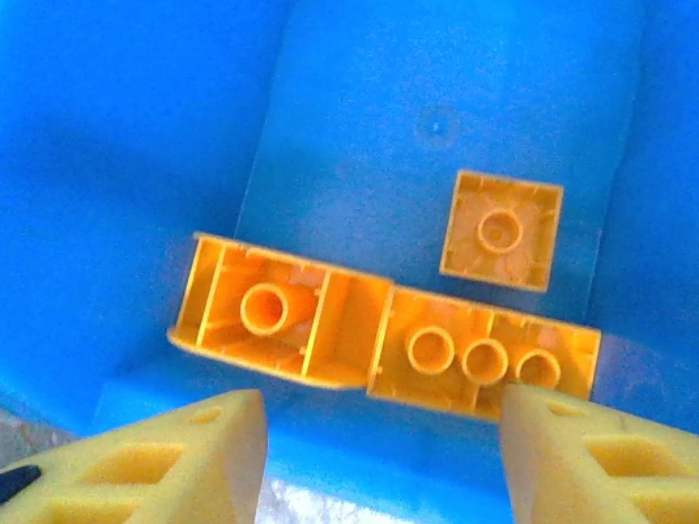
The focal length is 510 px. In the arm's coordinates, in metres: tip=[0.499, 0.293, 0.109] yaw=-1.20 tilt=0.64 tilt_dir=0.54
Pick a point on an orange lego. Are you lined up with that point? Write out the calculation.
Orange lego: at (502, 218)
Spot straight below the gripper: (407, 377)
Offset right in the image ≈ 0.029 m
Offset up in the image ≈ 0.045 m
Image right, in the arm's axes = (cos(yaw), sin(yaw)) = (cos(-1.20), sin(-1.20)) = (0.362, -0.932)
Image up, in the arm's axes = (-sin(yaw), cos(yaw)) = (0.932, 0.362)
Move = offset right × image right + offset up × image up = 0.029 × (0.362, -0.932) + 0.045 × (0.932, 0.362) = (0.052, -0.011) m
Goal = tip + move = (0.499, 0.293) + (0.052, -0.011) = (0.551, 0.282) m
Length of the move = √(0.052² + (-0.011)²) = 0.053 m
Lined up (within 0.02 m)? 0.053 ≥ 0.02, so no
